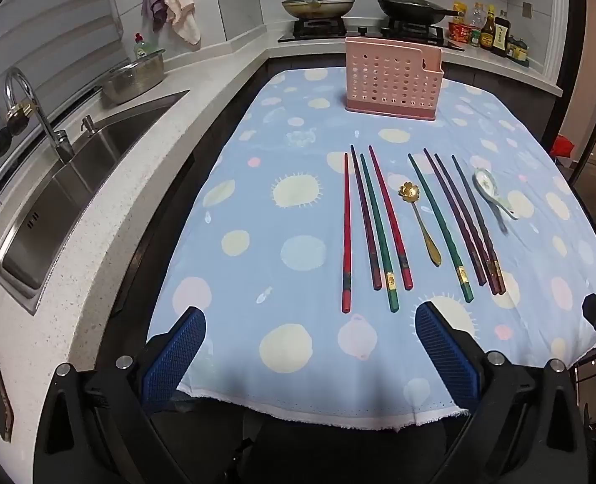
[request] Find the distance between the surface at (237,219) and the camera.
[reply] 30.8 centimeters.
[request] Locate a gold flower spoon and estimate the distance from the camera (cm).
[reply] (422,223), 27.5 centimeters
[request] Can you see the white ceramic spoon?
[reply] Yep.
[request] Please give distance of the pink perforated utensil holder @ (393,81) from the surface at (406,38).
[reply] 66.9 centimeters.
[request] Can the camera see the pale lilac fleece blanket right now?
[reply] Nope.
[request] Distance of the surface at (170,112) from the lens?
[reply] 42.8 centimeters.
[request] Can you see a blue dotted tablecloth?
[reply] Yep.
